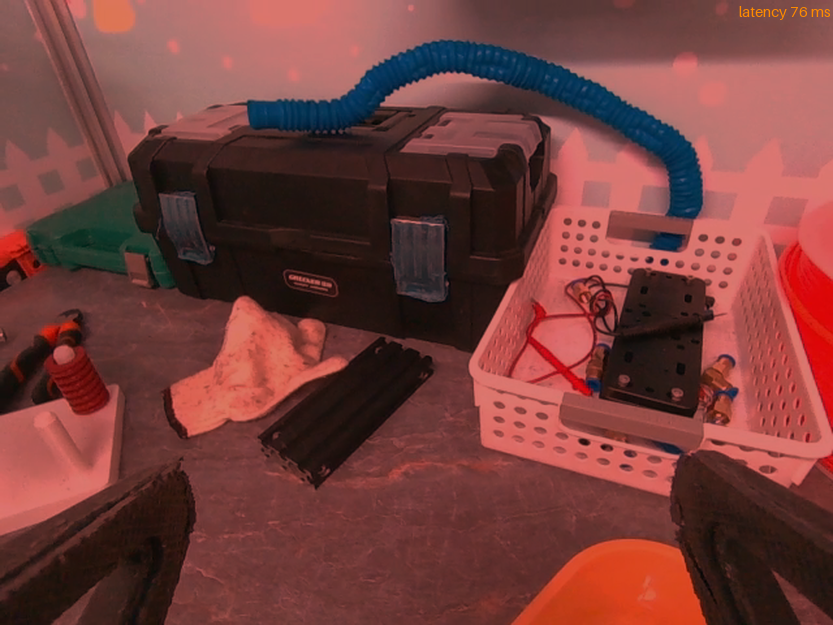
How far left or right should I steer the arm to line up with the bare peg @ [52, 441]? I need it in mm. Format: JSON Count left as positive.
{"left_mm": 247}
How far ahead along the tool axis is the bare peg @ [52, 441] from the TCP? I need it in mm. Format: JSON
{"estimate_mm": 186}
